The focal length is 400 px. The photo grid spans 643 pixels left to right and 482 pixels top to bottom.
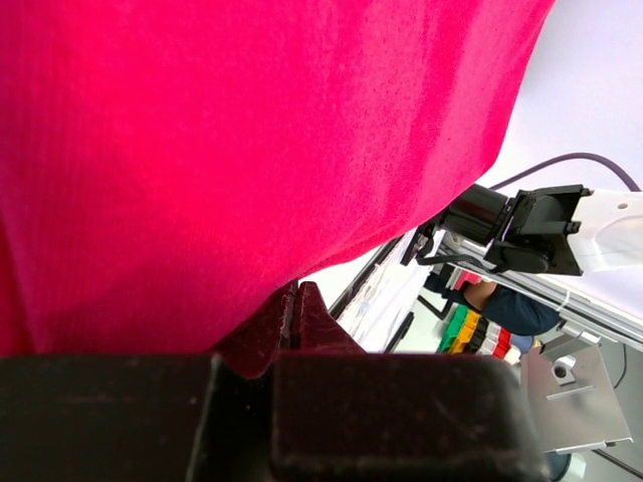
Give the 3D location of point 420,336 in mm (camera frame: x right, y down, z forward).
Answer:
(773, 668, 2859)

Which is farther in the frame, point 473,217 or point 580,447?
point 580,447

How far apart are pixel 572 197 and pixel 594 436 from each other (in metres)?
0.581

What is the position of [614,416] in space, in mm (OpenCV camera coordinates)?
(562, 320, 730)

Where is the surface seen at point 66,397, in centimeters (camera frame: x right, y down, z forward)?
(-2.0, 1.3, 3.2)

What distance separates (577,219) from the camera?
0.363 m

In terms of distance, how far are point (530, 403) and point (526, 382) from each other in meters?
0.087

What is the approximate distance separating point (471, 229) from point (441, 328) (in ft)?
8.831

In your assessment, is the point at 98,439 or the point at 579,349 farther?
the point at 579,349

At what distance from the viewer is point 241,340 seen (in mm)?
87

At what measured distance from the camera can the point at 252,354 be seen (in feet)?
0.258

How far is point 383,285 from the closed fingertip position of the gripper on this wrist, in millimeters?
258

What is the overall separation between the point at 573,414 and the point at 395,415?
0.984m

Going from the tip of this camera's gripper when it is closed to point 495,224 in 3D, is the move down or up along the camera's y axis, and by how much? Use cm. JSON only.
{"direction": "up", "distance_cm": 3.9}

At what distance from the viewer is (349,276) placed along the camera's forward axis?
0.809 feet

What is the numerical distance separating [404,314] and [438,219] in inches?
19.16

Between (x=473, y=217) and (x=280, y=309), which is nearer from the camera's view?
(x=280, y=309)

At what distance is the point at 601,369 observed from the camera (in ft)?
2.760

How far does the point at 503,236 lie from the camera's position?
1.366ft

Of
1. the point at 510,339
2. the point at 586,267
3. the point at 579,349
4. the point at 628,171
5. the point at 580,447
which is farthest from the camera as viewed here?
the point at 510,339

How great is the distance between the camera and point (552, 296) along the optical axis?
0.715 m

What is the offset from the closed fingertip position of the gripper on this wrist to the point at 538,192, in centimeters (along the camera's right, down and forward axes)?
(23.9, -7.2, 25.9)

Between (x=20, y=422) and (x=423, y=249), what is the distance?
42.7cm

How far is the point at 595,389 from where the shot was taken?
816mm

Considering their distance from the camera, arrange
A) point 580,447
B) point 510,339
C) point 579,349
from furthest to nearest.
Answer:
point 510,339 → point 579,349 → point 580,447

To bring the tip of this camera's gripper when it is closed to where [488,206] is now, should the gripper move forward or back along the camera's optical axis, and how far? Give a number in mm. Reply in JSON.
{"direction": "forward", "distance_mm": 279}

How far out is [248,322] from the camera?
10.0cm
